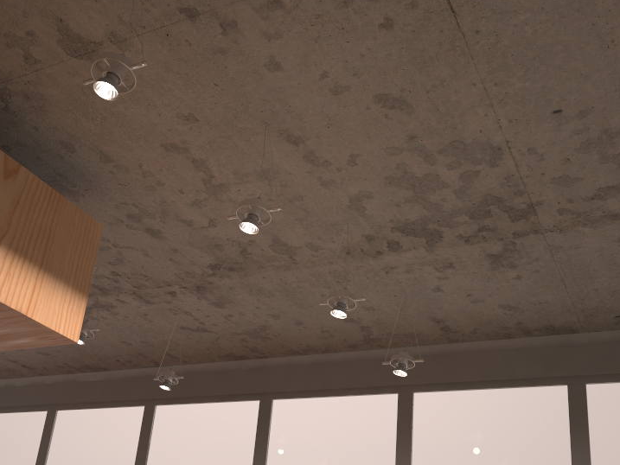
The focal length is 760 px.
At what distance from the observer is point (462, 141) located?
9.98 ft

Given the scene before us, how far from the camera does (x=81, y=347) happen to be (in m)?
5.60

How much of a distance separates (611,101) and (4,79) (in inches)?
87.2

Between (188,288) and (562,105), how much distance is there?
2.43 m

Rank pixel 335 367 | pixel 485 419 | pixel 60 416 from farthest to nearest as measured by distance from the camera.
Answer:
1. pixel 60 416
2. pixel 335 367
3. pixel 485 419

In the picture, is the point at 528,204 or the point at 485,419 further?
the point at 485,419

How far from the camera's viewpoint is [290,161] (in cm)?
324

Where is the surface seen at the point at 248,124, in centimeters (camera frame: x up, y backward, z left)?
(42, -305, 24)

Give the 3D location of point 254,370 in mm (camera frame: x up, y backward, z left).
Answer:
(-986, -5388, 395)

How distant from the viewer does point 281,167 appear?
10.8ft

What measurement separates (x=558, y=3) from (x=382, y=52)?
55 cm

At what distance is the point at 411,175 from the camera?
3270 mm

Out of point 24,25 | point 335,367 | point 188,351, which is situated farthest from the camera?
point 188,351

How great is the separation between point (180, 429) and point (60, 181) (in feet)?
8.51

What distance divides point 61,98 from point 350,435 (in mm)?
2914

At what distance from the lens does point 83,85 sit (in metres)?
2.91

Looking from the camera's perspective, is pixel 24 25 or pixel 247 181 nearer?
pixel 24 25

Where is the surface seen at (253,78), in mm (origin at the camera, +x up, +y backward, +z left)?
(552, -2802, 204)

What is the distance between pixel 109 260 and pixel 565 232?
2384 millimetres

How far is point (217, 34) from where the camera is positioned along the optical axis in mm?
2620

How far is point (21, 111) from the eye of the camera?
10.1 feet

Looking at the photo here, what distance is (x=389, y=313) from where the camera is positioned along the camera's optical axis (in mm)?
4555
